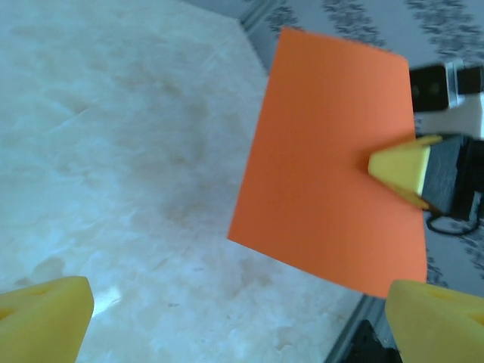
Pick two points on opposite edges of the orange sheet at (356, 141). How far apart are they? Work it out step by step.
Actual span ≈ 16.7 cm
Opposite edges: (321, 276), (381, 50)
Span in pixels = √((381 - 321)² + (276 - 50)²) = 234 px
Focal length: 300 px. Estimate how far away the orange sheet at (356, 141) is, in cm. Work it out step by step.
Distance = focal length × actual span / span in pixels = 300 × 16.7 / 234 = 21.4 cm
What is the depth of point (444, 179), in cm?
21.2
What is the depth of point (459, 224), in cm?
62.7
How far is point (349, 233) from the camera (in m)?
0.206
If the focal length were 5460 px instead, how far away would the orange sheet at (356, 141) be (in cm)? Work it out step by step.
Distance = focal length × actual span / span in pixels = 5460 × 16.7 / 234 = 389.7 cm
